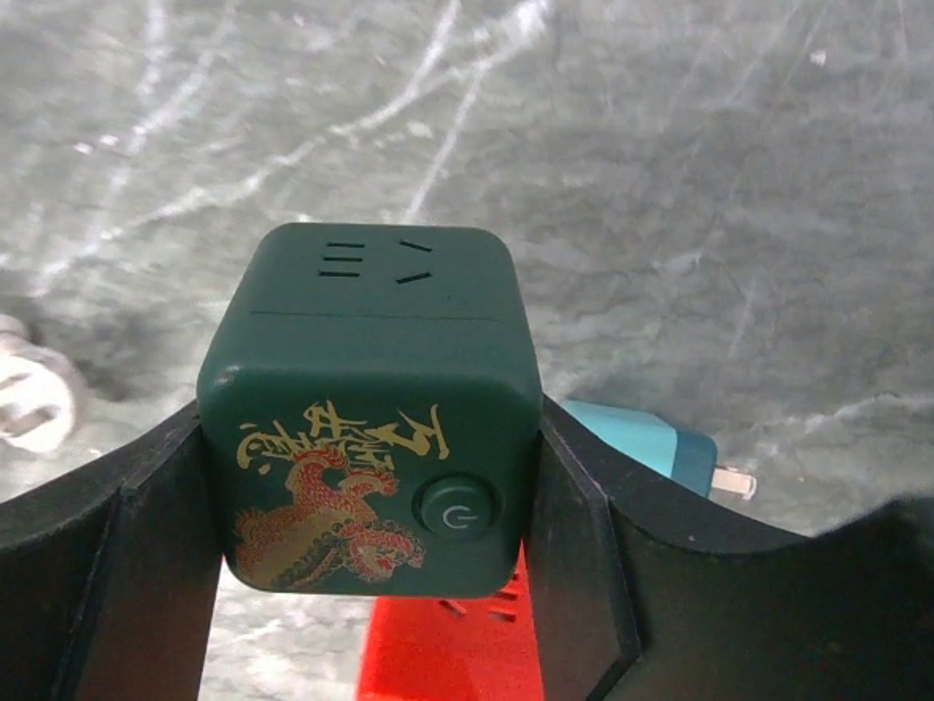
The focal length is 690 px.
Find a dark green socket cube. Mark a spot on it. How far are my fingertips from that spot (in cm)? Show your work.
Where the fingertips would meet: pixel (381, 403), depth ≈ 14.9 cm
Dark green socket cube: pixel (369, 379), depth ≈ 10.6 cm
Ahead = object depth − fingertip depth = 10.6 − 14.9 = -4.3 cm
Right of the fingertips ≈ 0.0 cm
Down from the fingertips ≈ -0.9 cm
Straight-line distance = √(ahead² + right² + down²) = √((-4.3)² + 0.0² + (-0.9)²) = 4.4 cm
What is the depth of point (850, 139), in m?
0.239
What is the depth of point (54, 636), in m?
0.070
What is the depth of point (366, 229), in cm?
14.4
